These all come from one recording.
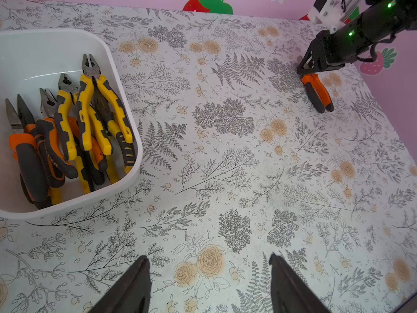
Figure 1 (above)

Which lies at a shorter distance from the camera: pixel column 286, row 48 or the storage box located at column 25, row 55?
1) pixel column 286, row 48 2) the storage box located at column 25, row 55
2) the storage box located at column 25, row 55
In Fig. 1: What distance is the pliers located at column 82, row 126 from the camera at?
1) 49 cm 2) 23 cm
2) 23 cm
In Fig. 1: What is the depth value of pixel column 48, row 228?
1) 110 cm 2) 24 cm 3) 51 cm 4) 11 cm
2) 24 cm
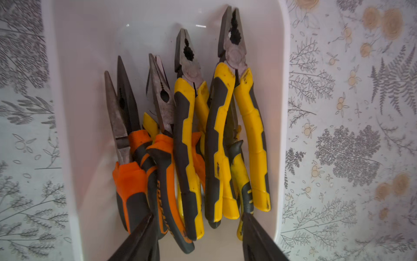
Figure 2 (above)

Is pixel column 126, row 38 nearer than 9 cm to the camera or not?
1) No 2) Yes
1) No
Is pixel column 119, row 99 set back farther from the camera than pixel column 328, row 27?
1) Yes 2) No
2) No
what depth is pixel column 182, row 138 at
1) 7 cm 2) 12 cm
2) 12 cm
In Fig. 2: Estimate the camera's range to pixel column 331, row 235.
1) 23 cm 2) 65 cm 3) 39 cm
1) 23 cm
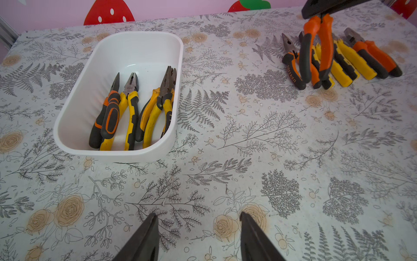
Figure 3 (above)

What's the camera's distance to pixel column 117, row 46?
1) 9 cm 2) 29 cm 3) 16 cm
2) 29 cm
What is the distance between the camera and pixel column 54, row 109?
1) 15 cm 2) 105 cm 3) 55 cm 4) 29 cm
4) 29 cm
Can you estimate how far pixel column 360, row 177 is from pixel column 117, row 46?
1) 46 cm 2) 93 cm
1) 46 cm
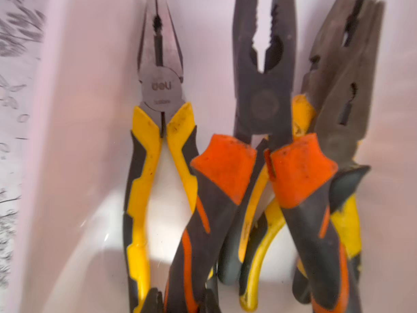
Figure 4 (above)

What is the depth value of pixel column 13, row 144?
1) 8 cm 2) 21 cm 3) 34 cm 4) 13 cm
4) 13 cm
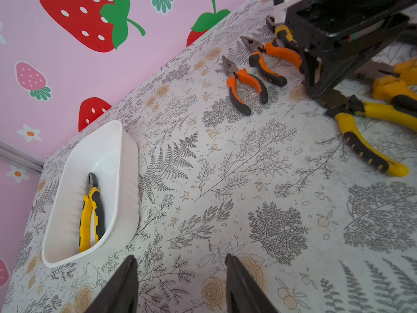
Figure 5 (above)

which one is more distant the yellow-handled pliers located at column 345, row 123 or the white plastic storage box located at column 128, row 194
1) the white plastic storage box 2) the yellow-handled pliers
1) the white plastic storage box
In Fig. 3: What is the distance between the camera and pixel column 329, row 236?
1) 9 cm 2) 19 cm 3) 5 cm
2) 19 cm
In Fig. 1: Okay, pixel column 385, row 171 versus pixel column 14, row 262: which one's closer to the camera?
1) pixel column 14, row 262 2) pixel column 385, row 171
1) pixel column 14, row 262
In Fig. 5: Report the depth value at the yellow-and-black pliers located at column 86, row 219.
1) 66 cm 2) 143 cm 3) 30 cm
3) 30 cm
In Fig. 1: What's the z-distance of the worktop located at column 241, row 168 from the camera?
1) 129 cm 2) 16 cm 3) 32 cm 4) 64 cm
3) 32 cm
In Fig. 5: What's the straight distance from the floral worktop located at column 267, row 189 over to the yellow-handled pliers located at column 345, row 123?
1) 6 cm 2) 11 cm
2) 11 cm
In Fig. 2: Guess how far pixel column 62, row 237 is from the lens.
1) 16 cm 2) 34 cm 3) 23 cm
1) 16 cm
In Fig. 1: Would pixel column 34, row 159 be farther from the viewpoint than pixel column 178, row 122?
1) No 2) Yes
1) No
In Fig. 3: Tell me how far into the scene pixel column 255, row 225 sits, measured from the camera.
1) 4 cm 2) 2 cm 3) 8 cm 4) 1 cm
3) 8 cm
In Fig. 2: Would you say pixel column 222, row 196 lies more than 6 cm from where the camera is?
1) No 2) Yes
2) Yes
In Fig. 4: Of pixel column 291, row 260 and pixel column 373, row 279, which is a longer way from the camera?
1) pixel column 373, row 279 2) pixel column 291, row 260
2) pixel column 291, row 260
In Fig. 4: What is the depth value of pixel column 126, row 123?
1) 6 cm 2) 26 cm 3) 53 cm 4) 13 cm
4) 13 cm
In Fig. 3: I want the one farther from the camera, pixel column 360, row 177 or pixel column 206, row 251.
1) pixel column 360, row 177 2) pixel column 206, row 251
1) pixel column 360, row 177
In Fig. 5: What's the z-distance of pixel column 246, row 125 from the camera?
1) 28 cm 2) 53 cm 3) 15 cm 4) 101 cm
1) 28 cm
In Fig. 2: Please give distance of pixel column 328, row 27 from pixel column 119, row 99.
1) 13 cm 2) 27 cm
2) 27 cm
